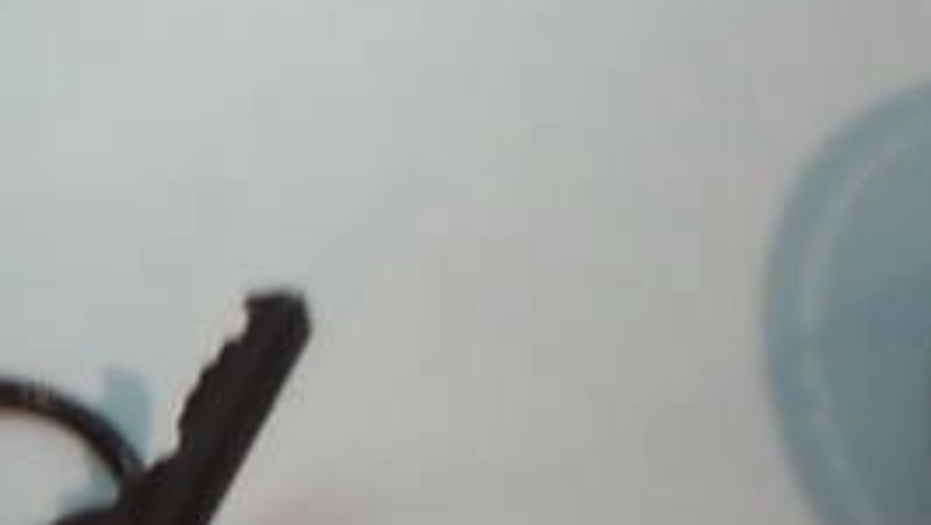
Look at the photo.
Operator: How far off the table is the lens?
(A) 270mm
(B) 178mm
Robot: B
